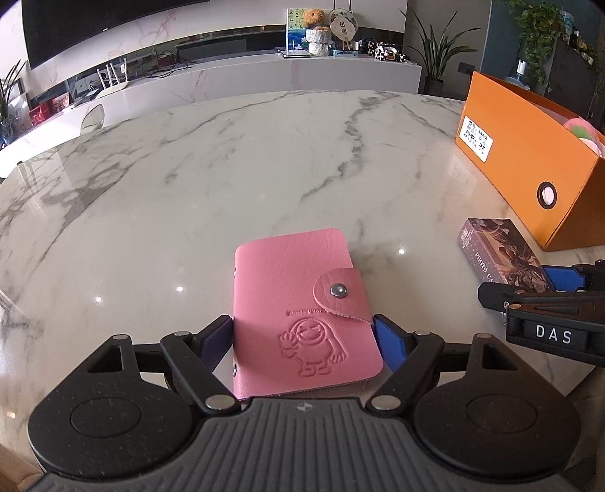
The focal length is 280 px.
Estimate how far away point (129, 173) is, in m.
0.287
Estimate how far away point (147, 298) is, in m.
0.177
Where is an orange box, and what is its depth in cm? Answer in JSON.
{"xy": [532, 154], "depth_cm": 20.1}
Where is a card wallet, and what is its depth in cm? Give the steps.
Pixel: (303, 333)
Edge pixels: (234, 322), (368, 301)
Apparent span = √((368 − 234)² + (322 − 301)²) = 136 px
True span ≈ 6.8 cm
Depth = focal length × true span ÷ apparent span = 280 × 6.8 ÷ 136 = 14.0 cm
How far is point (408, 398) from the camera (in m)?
0.060
